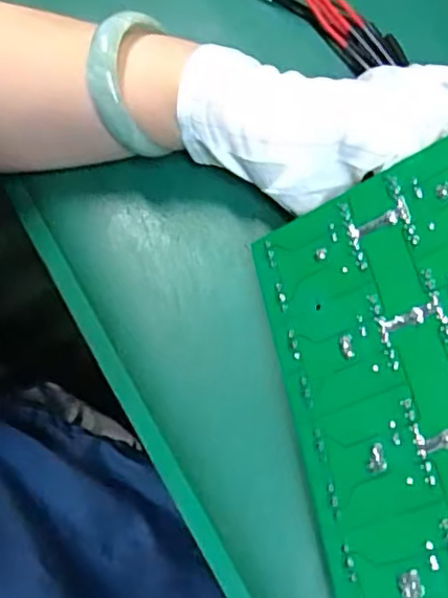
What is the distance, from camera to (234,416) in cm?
30.7

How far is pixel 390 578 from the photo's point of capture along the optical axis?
0.757 ft

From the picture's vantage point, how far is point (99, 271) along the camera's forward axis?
34.4 centimetres

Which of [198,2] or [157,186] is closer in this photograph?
[157,186]

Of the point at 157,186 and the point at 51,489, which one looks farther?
the point at 51,489

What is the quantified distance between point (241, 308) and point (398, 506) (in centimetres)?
13.0

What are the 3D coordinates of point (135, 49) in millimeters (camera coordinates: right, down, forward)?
(-41, -122, 315)

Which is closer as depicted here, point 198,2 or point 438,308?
point 438,308

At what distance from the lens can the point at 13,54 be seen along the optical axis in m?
0.328

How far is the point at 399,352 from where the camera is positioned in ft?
0.814

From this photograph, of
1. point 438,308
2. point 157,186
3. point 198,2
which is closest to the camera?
point 438,308

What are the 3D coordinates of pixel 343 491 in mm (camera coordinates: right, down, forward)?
(50, 78, 251)

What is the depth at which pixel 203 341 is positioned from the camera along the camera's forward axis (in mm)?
323

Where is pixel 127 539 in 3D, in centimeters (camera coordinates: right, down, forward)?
(-5.7, 15.1, 41.3)

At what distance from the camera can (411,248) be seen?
253 millimetres

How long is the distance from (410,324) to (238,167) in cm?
11.7

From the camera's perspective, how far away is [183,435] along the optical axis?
0.310 m

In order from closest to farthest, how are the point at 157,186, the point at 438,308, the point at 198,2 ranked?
the point at 438,308 < the point at 157,186 < the point at 198,2

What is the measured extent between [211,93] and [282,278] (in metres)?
0.095

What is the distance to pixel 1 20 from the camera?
0.328m

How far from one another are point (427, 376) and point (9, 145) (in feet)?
0.792

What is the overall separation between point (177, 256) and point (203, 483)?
0.380 ft

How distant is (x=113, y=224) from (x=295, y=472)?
0.161 metres
